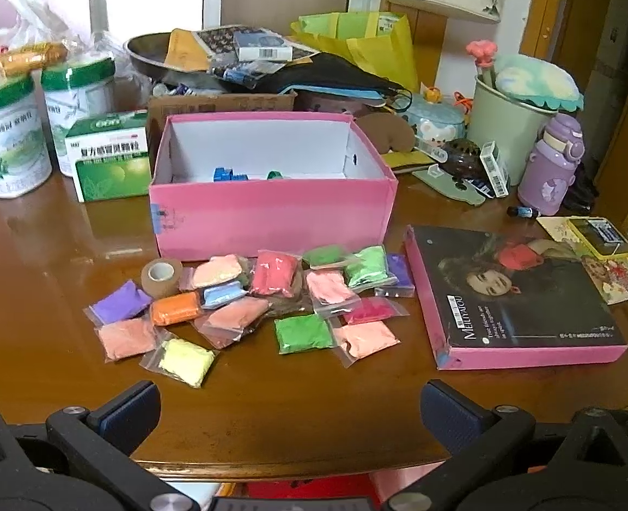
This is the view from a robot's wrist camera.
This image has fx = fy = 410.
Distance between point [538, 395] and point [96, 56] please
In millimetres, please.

Just about 798 mm.

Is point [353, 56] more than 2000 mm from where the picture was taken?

No.

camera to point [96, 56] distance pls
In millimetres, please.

Estimated at 549 mm.

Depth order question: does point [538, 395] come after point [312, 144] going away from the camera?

No.

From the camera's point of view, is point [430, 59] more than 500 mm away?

Yes.

